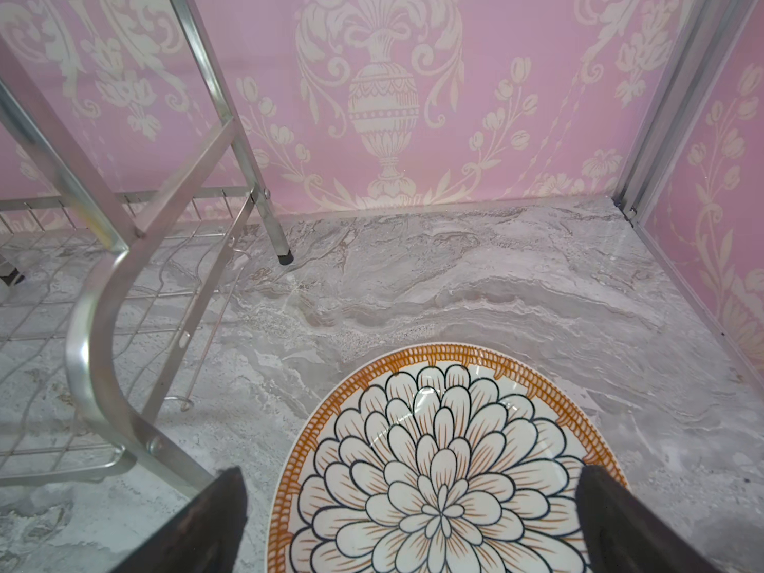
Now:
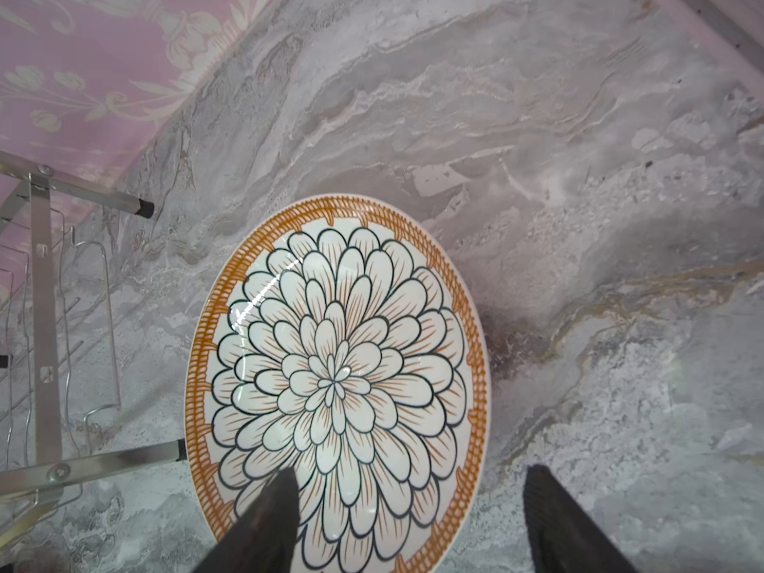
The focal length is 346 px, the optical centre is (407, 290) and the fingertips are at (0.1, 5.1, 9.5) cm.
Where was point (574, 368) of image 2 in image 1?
out of view
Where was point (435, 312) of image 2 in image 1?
[572, 502]
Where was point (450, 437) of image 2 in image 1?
out of view
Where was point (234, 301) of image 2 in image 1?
[375, 384]
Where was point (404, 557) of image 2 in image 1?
out of view
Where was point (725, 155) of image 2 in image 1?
out of view
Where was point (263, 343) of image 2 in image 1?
[374, 435]
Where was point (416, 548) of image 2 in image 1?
out of view
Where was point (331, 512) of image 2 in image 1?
out of view
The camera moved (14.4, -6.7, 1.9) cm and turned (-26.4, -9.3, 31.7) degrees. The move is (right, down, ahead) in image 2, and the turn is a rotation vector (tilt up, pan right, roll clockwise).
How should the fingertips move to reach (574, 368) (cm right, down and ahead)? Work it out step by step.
Same point in image 1: out of view, so can't triangulate
Depth by eye ≈ 17.0 cm
Right of the camera ≈ 8.2 cm
Down from the camera ≈ 3.6 cm
From the fingertips = (right, down, depth) - fingertips = (8.2, 3.6, 17.0) - (0.1, 5.1, 9.5) = (8.1, -1.5, 7.5) cm
Between the fingers? no
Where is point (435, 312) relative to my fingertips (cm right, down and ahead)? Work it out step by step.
Same point in image 1: (572, 502)
Lens distortion: small
Without the rotation = (572, 502) rotated by (26.4, 9.3, -31.7) degrees = (672, 211)
Parallax in x = 672 - 435 = 237 px
Pixels from centre = 672 - 407 = 265 px
Depth = (focal length × move right - pixels from centre × move ahead) / parallax = (346 × 14.4 - 265 × 1.9) / 237 = (4982.4 - 503.5) / 237 = 4478.9 / 237 = 18.9 cm
Right of the camera = (x - centre x) × depth / focal length = (435 - 407) × 18.9 / 346 = 1.5 cm
Down from the camera = (y - centre y) × depth / focal length = (312 - 290) × 18.9 / 346 = 1.2 cm
From the fingertips = (right, down, depth) - fingertips = (1.5, 1.2, 18.9) - (0.1, 5.1, 9.5) = (1.4, -3.9, 9.4) cm
Between the fingers? no
